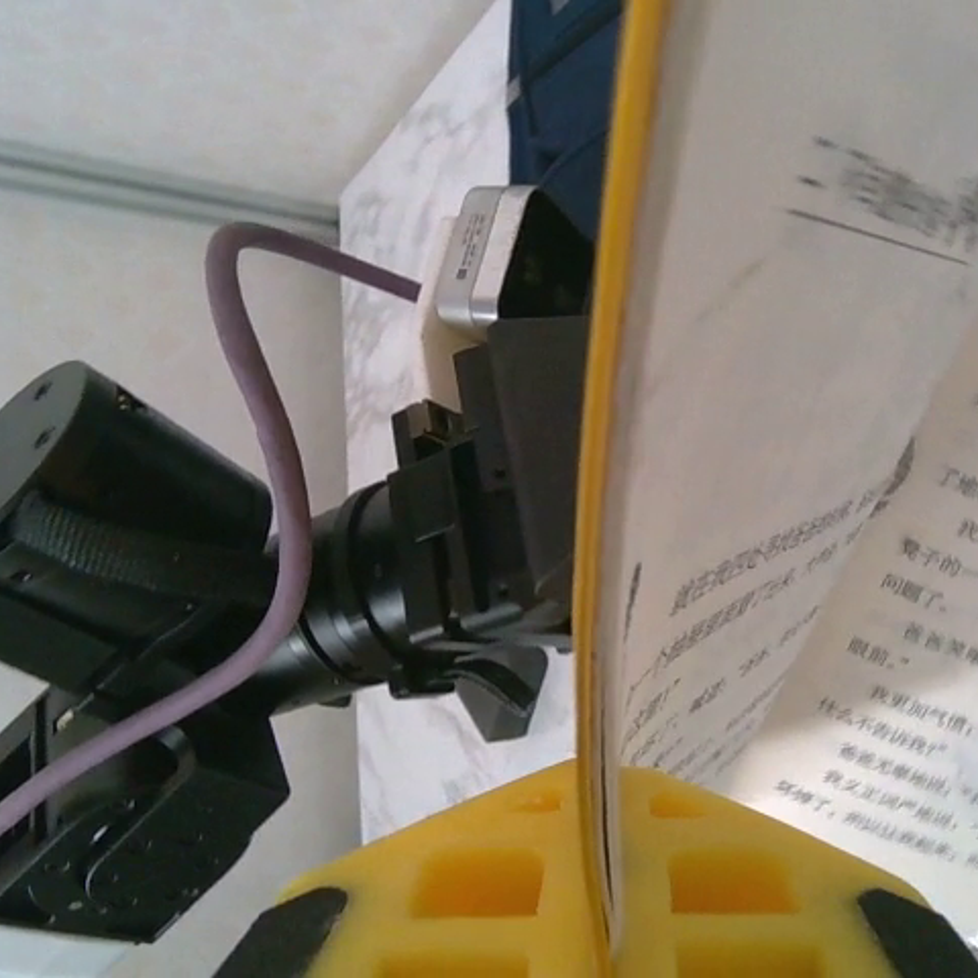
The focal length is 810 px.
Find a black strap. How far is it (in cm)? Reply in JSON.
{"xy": [119, 555], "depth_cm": 18.1}
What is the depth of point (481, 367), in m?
0.18
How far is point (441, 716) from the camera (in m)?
0.62
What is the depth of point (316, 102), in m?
0.67
